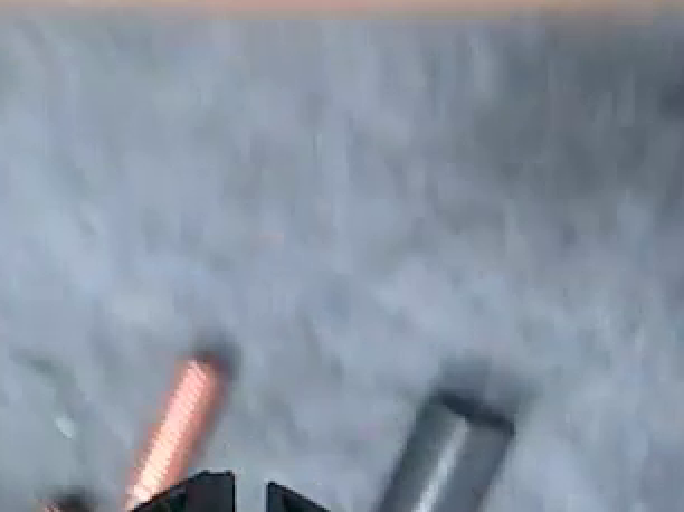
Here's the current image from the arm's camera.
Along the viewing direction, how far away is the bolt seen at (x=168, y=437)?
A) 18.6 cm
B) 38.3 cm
A
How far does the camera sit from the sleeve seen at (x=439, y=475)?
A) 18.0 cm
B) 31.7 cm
A
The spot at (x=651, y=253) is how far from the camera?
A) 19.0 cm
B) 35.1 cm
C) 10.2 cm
A
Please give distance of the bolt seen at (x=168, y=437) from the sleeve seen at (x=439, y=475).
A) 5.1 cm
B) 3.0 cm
A
